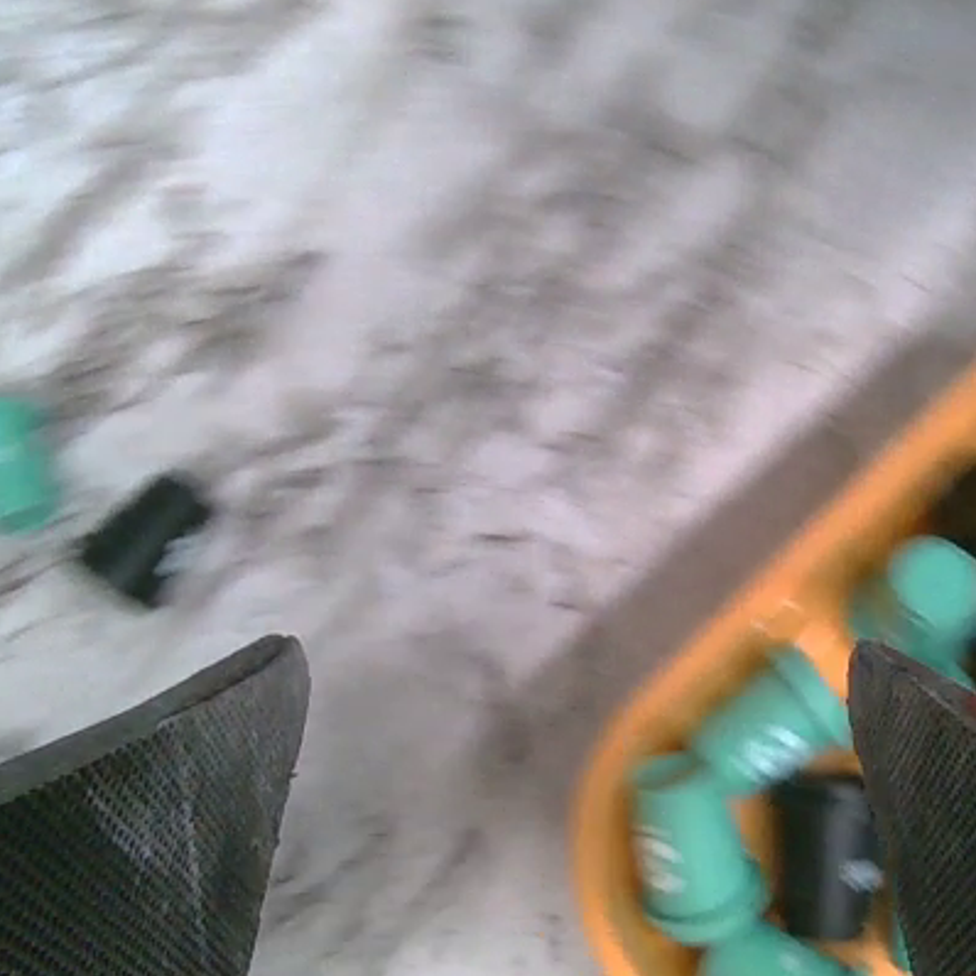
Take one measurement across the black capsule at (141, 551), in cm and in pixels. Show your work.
True size ≈ 4.2 cm
Edges: (108, 585), (202, 491)
Apparent size = √((202 - 108)² + (585 - 491)²) = 133 px
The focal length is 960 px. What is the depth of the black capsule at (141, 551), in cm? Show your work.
Distance = focal length × true size / apparent size = 960 × 4.2 / 133 = 30.3 cm
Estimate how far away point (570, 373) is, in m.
0.344
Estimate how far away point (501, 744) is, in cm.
30.7
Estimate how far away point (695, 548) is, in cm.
32.1
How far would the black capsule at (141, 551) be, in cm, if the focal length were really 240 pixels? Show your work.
Distance = focal length × true size / apparent size = 240 × 4.2 / 133 = 7.6 cm
